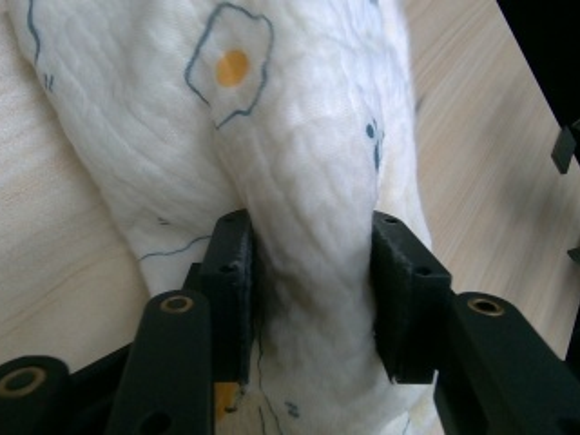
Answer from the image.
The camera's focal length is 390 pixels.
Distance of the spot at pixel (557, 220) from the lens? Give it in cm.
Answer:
Approx. 31.7 cm
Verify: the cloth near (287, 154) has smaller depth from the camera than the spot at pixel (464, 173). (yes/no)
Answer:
Yes
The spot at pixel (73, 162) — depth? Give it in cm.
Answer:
Approx. 11.8 cm
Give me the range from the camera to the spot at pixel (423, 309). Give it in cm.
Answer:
Approx. 7.2 cm
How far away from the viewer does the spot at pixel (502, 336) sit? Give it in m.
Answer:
Approx. 0.062 m
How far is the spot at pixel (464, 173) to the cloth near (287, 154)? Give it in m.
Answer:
Approx. 0.204 m
